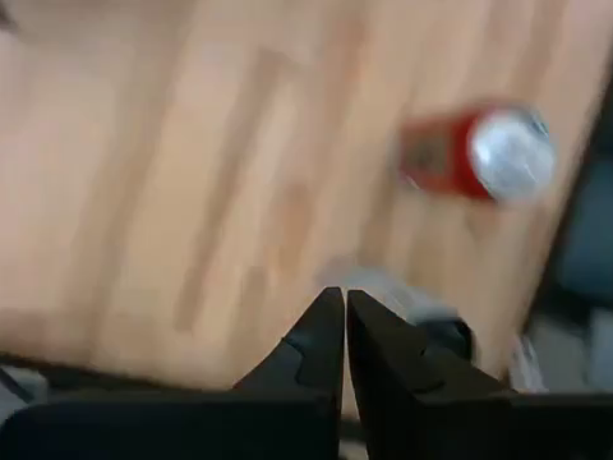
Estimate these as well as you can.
Would nudging the camera leftward bring the silver lid closer to the middle of the view?
No
Looking at this photo's reflection in a mirror, which side of the picture is the silver lid on, left or right?
Left
